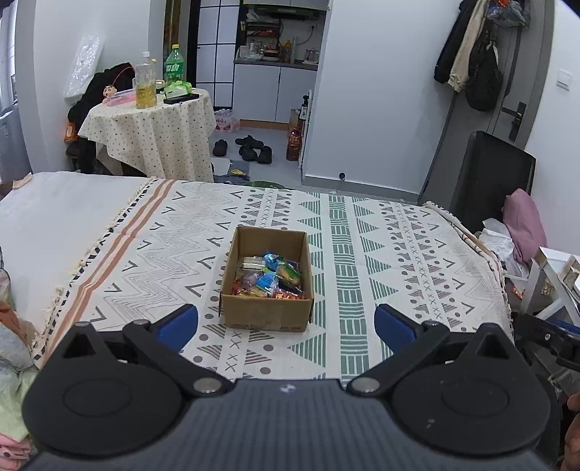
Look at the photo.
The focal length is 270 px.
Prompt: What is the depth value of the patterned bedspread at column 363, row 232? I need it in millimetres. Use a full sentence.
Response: From where the picture was taken, the patterned bedspread at column 363, row 232 is about 759mm away.

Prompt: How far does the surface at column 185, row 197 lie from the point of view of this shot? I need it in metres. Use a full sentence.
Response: Measured from the camera, the surface at column 185, row 197 is 0.815m away.

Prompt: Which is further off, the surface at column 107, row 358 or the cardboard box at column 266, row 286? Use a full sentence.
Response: Between the surface at column 107, row 358 and the cardboard box at column 266, row 286, the greater distance from the camera belongs to the cardboard box at column 266, row 286.

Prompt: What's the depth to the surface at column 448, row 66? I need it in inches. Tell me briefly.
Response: The surface at column 448, row 66 sits 43.7in from the camera.

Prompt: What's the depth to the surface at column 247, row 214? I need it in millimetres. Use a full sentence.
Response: The camera is separated from the surface at column 247, row 214 by 784mm.

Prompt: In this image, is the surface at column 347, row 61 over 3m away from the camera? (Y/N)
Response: N

